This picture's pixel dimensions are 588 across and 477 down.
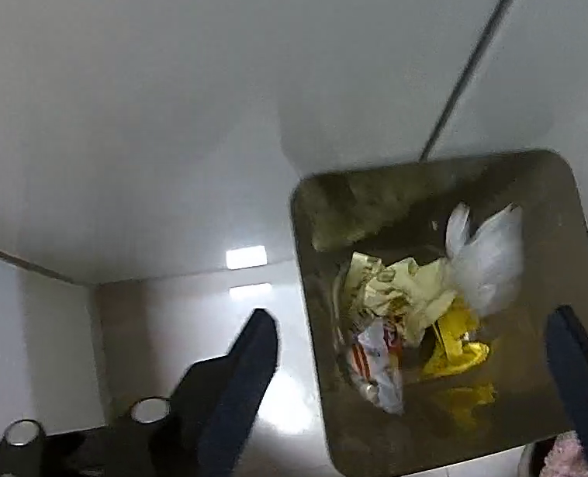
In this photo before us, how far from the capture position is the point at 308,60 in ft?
0.587

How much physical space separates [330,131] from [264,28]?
9.6 centimetres

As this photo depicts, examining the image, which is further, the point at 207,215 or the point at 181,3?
the point at 207,215

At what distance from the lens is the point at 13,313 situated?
1.297 ft

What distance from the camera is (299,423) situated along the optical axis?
0.593 metres

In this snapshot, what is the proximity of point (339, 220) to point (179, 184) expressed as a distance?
0.340ft

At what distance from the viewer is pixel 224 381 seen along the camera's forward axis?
9.4 cm

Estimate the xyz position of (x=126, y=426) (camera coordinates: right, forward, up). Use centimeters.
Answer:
(-3.3, 8.0, -3.5)

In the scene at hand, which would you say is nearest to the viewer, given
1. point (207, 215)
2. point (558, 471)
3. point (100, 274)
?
point (207, 215)

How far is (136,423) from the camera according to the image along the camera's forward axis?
3.21 inches

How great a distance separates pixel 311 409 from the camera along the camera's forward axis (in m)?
0.594

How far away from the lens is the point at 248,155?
266 millimetres

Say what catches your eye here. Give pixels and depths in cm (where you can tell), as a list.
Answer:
- white crumpled tissue (489, 256)
- snack wrapper (375, 360)
- square metal trash bin (579, 238): 27.9 cm

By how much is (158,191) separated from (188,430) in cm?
24.0

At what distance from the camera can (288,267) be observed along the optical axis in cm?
62.0

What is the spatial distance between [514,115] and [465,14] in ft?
0.366

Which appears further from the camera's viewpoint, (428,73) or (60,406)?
(60,406)

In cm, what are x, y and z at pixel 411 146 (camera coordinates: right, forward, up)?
(7.0, 27.6, 5.5)
